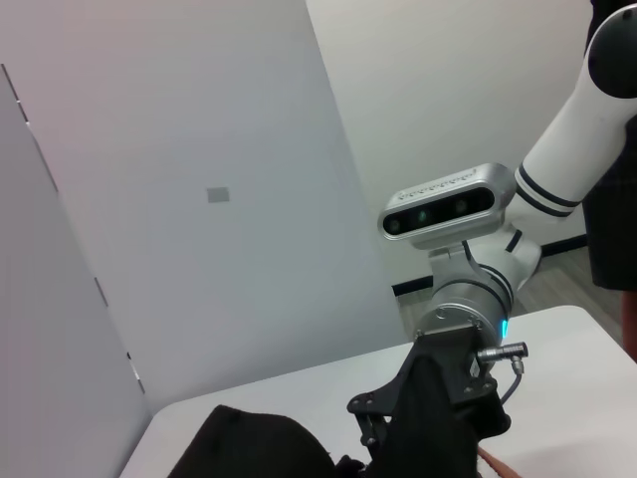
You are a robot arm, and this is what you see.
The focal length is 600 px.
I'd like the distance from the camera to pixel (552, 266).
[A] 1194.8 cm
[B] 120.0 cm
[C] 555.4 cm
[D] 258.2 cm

D

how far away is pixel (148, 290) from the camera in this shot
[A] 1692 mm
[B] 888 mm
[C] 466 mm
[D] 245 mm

B

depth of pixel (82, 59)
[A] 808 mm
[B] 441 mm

A

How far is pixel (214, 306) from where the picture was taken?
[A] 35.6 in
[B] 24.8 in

A

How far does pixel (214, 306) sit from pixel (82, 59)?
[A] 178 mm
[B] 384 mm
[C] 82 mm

B

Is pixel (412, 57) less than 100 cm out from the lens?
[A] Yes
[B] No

B

